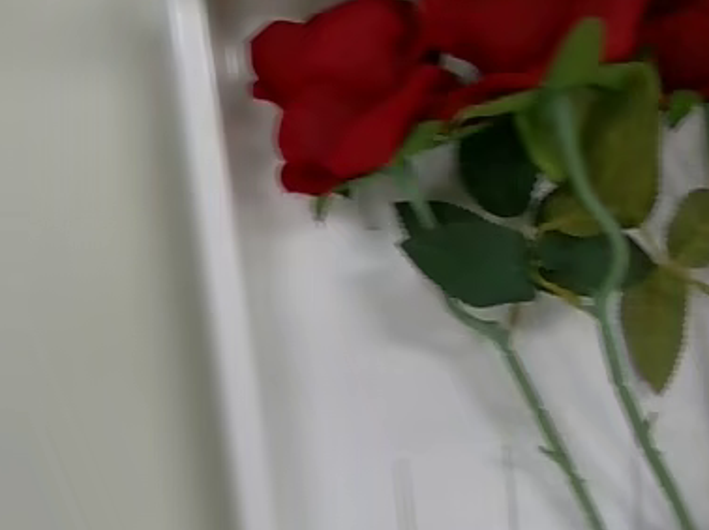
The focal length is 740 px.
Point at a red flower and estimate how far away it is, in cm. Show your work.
Pixel: (347, 90)
Opposite edges: (317, 16), (382, 165)
Size in the image = sqrt((382 - 317)^2 + (165 - 16)^2) = 163 px
Actual size: about 5.5 cm
Depth = focal length * actual size / size in the image = 740 * 5.5 / 163 = 25.0 cm
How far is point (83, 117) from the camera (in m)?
0.31
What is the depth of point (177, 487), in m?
0.33
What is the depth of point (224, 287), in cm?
28.3
